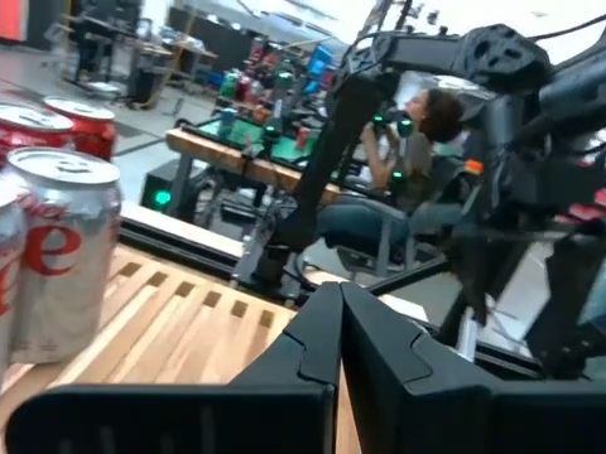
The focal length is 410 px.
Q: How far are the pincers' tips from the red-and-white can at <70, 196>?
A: 17.8 cm
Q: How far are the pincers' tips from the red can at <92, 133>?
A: 31.1 cm
